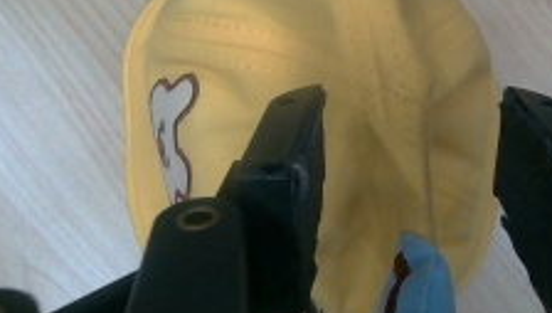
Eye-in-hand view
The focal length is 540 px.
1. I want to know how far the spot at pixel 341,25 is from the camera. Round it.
12 centimetres.
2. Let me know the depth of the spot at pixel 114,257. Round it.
25 centimetres.
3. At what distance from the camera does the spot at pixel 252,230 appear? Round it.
8 centimetres.
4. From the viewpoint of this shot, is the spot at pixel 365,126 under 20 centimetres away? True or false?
True.
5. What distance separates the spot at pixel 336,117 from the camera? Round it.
13 centimetres.
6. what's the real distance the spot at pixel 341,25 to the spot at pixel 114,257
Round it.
17 centimetres.
